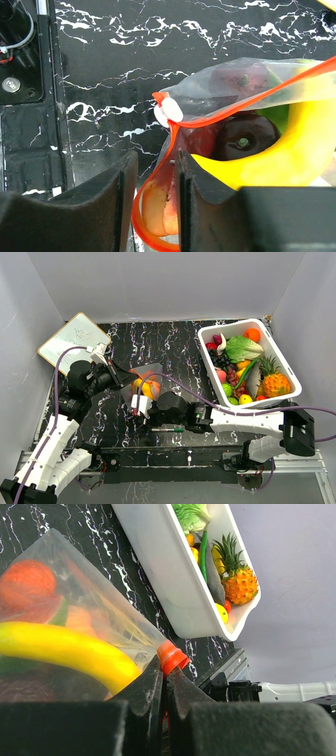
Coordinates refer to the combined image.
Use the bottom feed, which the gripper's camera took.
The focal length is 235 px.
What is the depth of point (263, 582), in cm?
75.6
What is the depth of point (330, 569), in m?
0.64
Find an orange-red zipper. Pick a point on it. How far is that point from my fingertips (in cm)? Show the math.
Where the fingertips would meet: at (164, 657), depth: about 14.9 cm
Orange-red zipper: at (172, 657), depth: about 12.2 cm
Forward = object depth - fingertip depth = 12.2 - 14.9 = -2.7 cm
Right of the fingertips: about 0.5 cm
Down from the fingertips: about -0.3 cm
Total distance = sqrt(forward^2 + right^2 + down^2) = sqrt((-2.7)^2 + 0.5^2 + (-0.3)^2) = 2.8 cm
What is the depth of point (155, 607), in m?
0.55
